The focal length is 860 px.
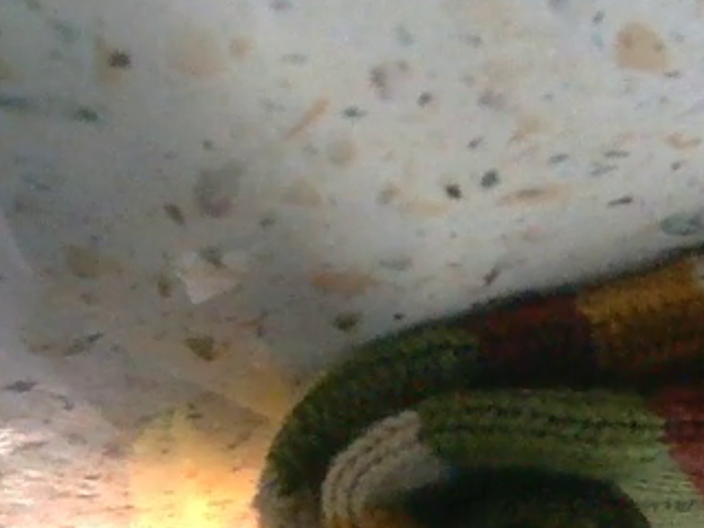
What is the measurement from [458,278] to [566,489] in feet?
0.071

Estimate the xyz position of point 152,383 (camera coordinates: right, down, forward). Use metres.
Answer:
(-0.016, 0.009, 0.069)

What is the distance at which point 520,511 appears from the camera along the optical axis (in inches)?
2.76

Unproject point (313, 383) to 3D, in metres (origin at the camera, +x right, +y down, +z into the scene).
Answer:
(-0.003, 0.010, 0.074)

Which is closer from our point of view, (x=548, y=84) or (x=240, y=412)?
(x=548, y=84)

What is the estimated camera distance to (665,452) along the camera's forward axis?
2.69 inches

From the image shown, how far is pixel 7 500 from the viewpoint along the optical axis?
0.276ft

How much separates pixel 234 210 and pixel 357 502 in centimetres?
2.8

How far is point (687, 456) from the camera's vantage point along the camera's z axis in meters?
0.070

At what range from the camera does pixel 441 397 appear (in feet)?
0.221

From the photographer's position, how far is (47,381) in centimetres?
6.6

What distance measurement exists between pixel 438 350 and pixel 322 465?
1.4 centimetres

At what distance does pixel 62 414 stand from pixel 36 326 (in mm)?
14

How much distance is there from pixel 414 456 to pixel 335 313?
0.041 ft

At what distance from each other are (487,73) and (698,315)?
1.20 inches

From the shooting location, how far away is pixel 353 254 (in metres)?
0.058

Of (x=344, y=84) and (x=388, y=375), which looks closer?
(x=344, y=84)

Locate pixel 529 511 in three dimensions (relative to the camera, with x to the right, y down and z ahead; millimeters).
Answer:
(15, 20, 70)

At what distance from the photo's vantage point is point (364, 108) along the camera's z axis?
0.047m

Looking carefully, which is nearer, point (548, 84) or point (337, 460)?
point (548, 84)

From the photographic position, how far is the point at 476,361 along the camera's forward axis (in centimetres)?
6.7
